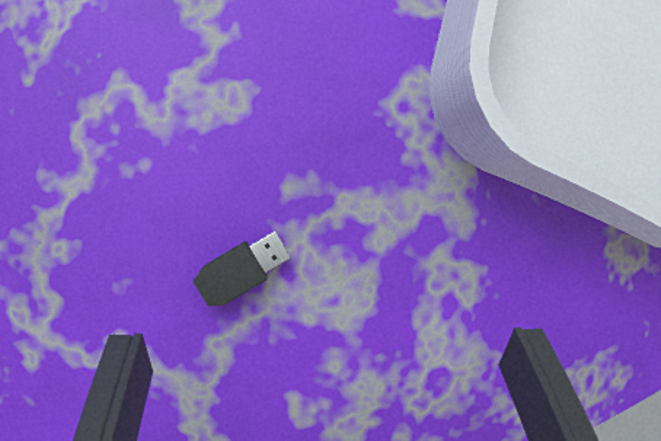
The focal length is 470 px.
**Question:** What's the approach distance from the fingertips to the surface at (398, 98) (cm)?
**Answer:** 10.7

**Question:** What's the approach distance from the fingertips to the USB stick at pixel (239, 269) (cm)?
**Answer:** 6.2

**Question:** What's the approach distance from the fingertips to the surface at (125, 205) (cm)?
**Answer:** 8.1

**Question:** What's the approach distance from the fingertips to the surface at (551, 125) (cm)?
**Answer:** 10.5

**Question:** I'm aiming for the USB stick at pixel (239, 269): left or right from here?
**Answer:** left

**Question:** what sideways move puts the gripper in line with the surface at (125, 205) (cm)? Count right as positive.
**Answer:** -7.7

